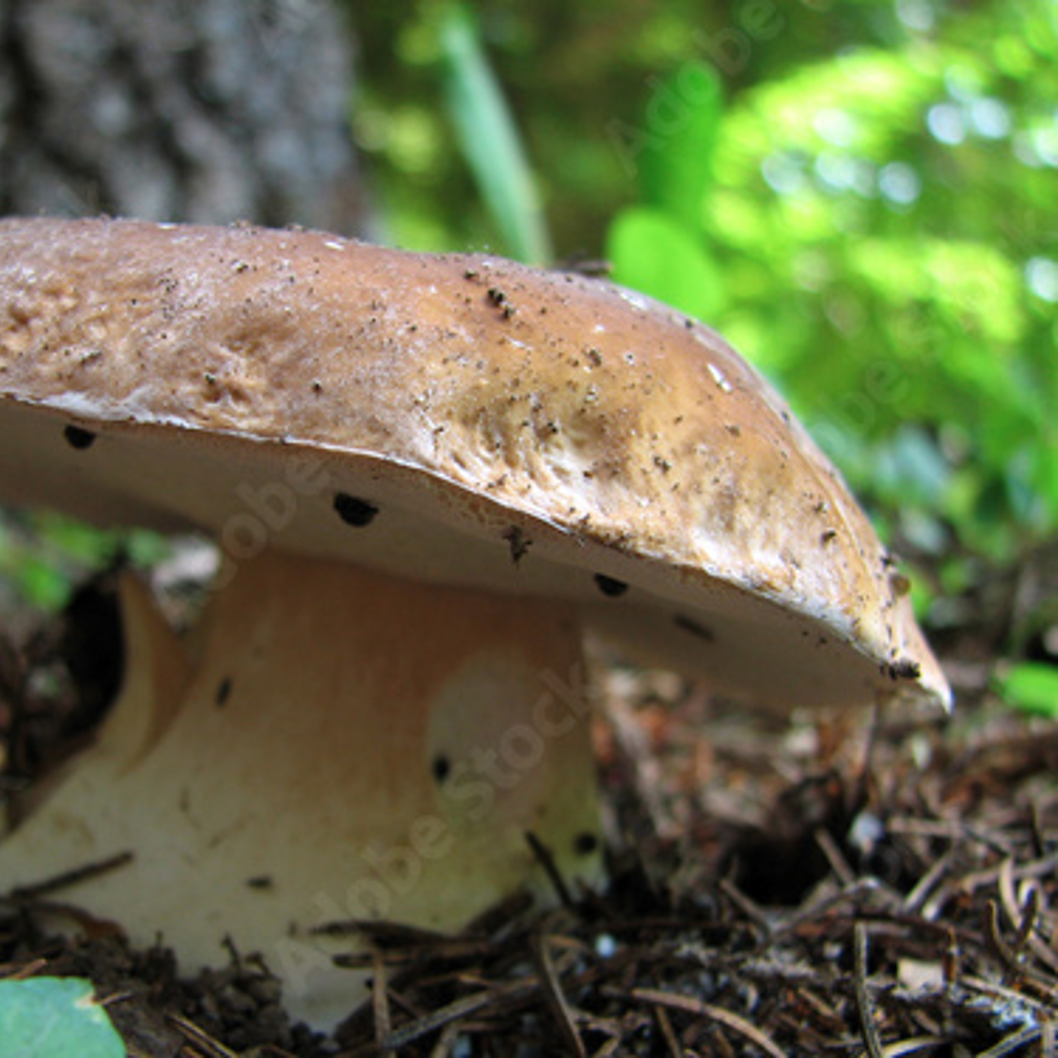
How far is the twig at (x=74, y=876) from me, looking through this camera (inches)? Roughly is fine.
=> approx. 7 in
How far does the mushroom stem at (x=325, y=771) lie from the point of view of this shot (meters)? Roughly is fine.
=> approx. 0.19 m
